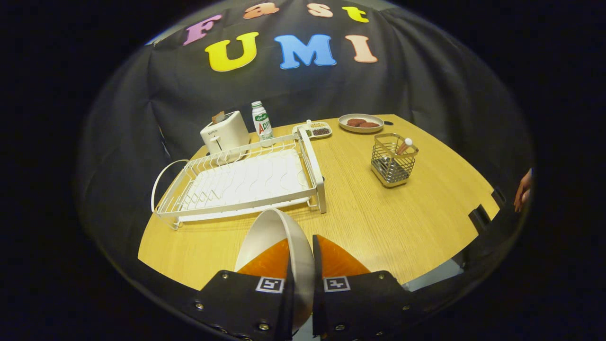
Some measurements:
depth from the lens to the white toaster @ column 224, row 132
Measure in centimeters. 43.1
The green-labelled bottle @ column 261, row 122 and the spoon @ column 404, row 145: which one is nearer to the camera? spoon
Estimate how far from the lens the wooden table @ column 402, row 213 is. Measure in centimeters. 25.1
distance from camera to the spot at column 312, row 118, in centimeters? 89.3
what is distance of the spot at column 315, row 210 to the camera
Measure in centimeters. 30.3
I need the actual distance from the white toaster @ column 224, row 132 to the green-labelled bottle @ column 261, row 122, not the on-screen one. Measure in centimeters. 13.2
